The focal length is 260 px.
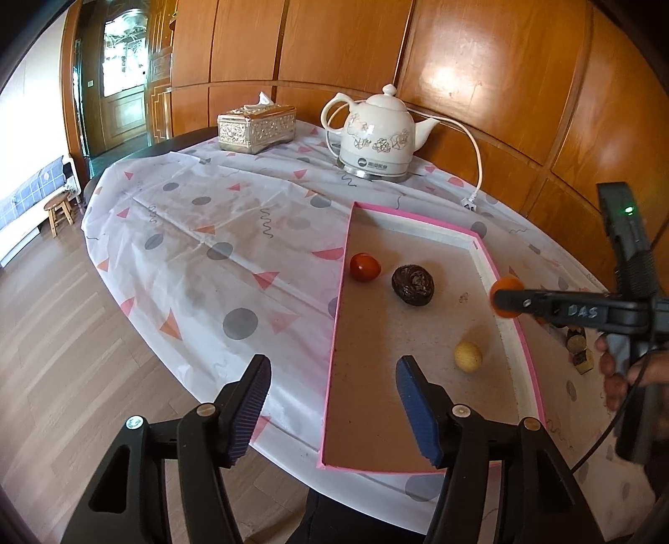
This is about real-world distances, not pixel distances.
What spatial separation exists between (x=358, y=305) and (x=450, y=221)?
251 mm

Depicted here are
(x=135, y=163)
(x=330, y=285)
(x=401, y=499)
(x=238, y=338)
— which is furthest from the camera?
(x=135, y=163)

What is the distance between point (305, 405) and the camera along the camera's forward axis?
0.582 feet

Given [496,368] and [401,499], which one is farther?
[496,368]

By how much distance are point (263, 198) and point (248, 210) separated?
40 millimetres

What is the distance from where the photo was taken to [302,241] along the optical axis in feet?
0.981

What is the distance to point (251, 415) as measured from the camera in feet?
0.274

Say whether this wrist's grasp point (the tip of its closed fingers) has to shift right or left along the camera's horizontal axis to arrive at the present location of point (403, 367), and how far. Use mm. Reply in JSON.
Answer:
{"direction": "right", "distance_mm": 31}

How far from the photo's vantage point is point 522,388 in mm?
182

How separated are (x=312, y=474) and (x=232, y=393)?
0.122 m

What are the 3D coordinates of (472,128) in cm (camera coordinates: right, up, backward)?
(30.9, 36.1, -42.2)

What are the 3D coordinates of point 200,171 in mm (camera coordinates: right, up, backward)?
(-260, 237, -417)

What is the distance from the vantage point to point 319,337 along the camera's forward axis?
21.3 cm

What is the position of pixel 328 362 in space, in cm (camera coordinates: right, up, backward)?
(-0.4, -5.6, -19.9)

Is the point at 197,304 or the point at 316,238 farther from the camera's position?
the point at 316,238

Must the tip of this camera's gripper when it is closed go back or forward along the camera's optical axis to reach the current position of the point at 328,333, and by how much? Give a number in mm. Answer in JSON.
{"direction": "forward", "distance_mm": 87}

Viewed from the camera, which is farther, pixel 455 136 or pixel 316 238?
pixel 455 136

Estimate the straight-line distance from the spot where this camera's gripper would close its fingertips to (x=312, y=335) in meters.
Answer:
0.084

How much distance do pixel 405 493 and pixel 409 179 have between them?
1.771 ft

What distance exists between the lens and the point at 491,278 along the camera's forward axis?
0.909 ft

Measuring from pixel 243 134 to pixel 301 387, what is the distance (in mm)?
528

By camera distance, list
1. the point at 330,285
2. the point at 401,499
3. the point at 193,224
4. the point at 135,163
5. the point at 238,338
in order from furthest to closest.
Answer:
the point at 135,163 → the point at 193,224 → the point at 330,285 → the point at 238,338 → the point at 401,499

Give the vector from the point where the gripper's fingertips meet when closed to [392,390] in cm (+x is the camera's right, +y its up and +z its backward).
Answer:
(4.7, -4.2, -5.6)

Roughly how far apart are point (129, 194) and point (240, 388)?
0.477m

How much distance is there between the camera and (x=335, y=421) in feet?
0.540

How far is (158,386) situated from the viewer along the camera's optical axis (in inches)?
25.38

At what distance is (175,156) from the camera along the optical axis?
465 millimetres
